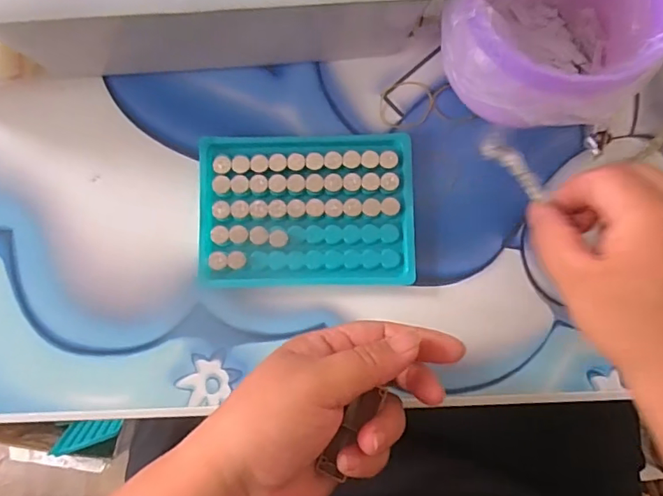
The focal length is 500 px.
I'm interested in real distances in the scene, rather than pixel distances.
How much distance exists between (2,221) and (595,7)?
38.3 centimetres

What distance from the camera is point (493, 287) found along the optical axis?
316 millimetres

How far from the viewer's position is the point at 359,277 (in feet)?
1.023

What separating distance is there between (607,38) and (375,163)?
0.152 meters

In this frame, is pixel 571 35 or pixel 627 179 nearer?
pixel 627 179

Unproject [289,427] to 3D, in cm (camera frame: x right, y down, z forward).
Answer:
(-1.8, 7.8, 21.8)

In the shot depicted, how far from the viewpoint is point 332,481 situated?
0.824ft

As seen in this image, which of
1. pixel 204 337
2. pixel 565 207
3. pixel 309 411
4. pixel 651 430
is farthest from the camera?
pixel 204 337

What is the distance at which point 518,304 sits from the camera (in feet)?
1.028

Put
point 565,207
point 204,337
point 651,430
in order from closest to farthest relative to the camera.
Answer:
1. point 651,430
2. point 565,207
3. point 204,337

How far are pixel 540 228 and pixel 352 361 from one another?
5.09 inches

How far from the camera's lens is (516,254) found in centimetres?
31.6

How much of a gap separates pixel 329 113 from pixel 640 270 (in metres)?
0.198

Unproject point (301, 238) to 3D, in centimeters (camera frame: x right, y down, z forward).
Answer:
(-1.9, -0.6, 31.3)

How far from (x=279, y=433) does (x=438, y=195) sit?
0.586ft

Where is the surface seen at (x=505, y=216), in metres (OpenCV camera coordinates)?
(0.110, -0.020, 0.320)

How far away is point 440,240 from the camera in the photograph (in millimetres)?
318

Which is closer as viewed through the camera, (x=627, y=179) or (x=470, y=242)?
(x=627, y=179)

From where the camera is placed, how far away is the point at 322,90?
0.330 m

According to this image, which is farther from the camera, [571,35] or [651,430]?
[571,35]

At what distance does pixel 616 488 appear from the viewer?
0.352 m

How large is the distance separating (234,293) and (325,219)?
0.236 ft

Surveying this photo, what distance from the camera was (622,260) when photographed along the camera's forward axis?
243mm
